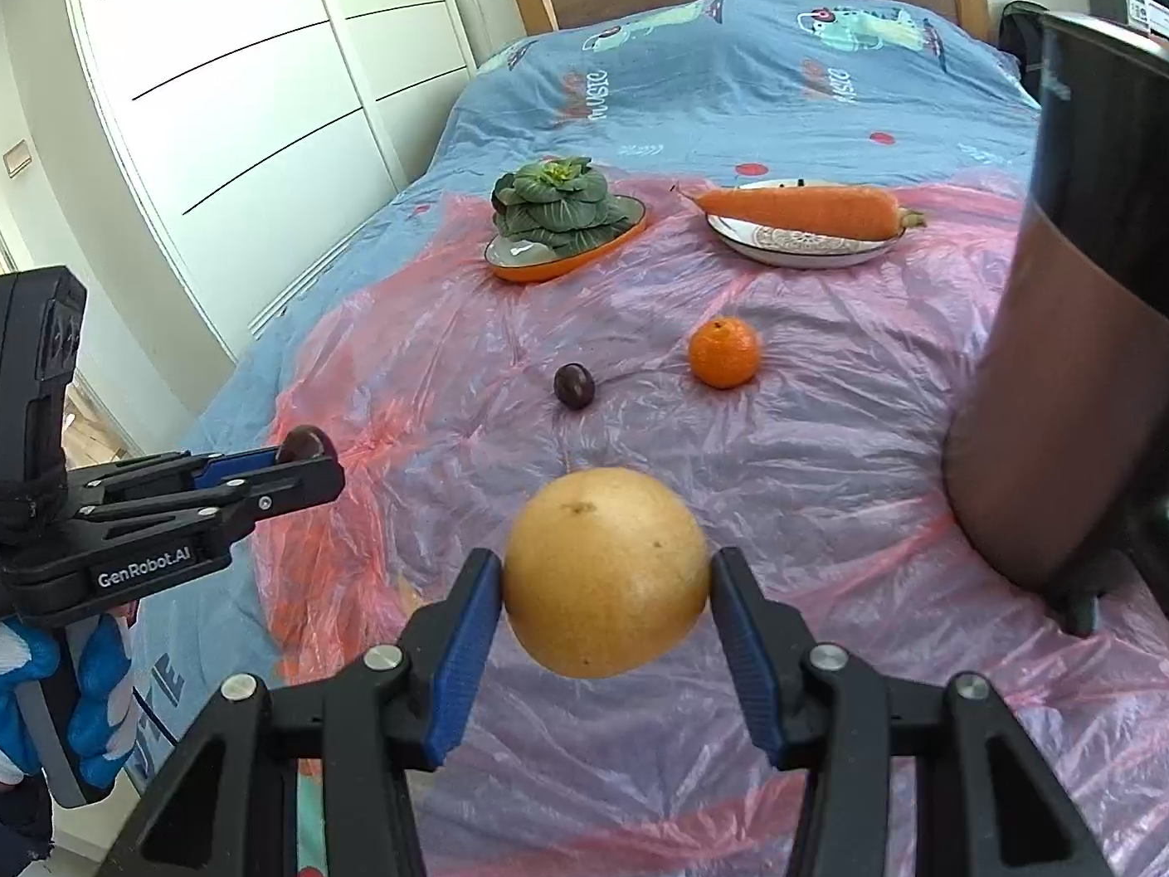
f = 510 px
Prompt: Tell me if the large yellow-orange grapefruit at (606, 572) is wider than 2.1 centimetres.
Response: Yes

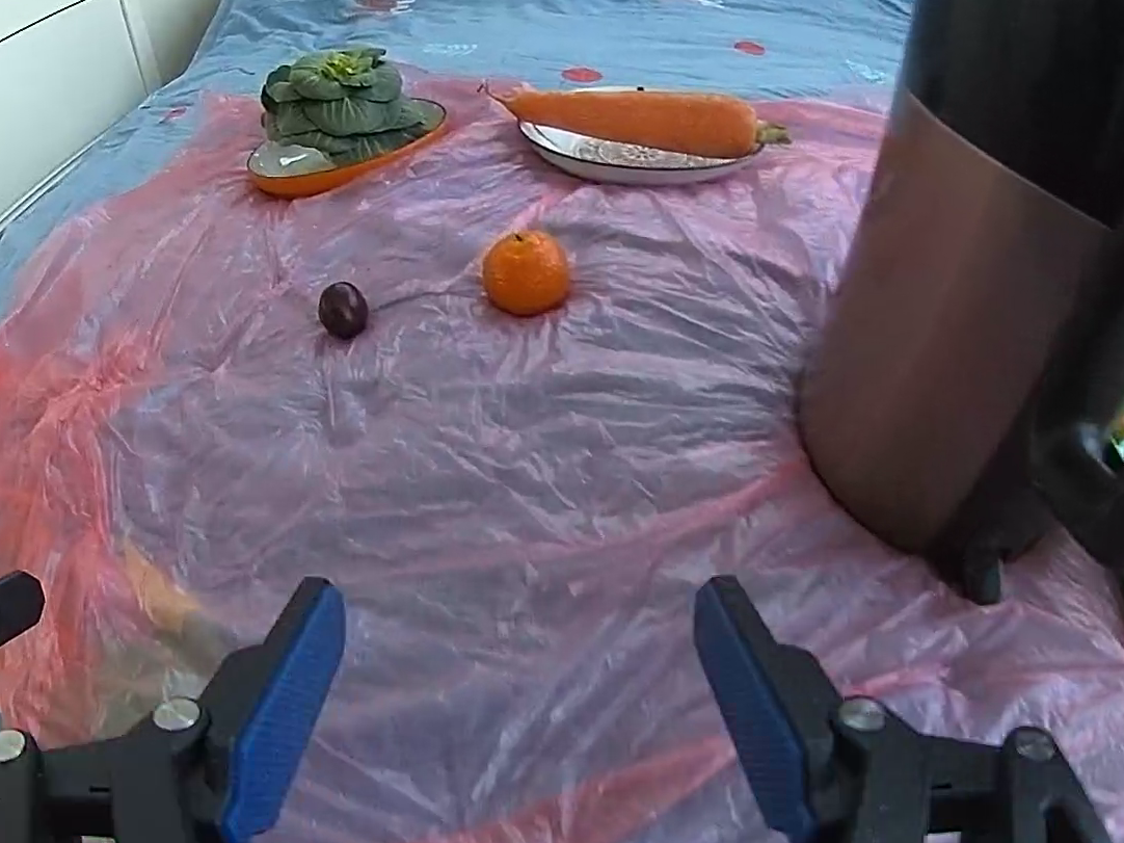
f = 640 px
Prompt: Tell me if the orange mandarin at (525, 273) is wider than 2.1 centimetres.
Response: Yes

